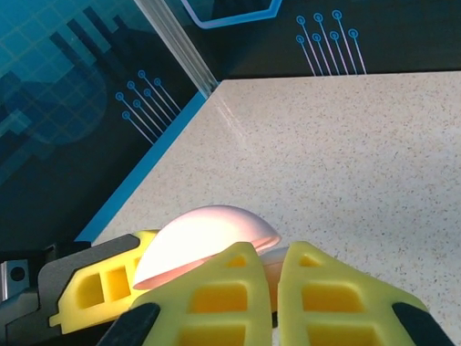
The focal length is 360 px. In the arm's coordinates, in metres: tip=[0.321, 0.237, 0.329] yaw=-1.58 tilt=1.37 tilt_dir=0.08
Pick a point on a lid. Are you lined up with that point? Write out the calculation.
Lid: pixel (199, 234)
Where the gripper would land if it went straight down: below the picture
Gap right in the picture ≈ -0.022 m
Gap up in the picture ≈ 0.013 m
Picture right, in the arm's axes = (cos(yaw), sin(yaw)) = (cos(-1.58), sin(-1.58)) = (-0.009, -1.000)
Picture up, in the arm's axes = (-sin(yaw), cos(yaw)) = (1.000, -0.009)
Move = gap right · picture right + gap up · picture up = -0.022 · (-0.009, -1.000) + 0.013 · (1.000, -0.009) = (0.013, 0.022) m
Goal = tip + move = (0.321, 0.237) + (0.013, 0.022) = (0.334, 0.259) m
Length of the move = √(0.013² + 0.022²) = 0.026 m
Lined up (within 0.02 m)? 0.026 ≥ 0.02, so no
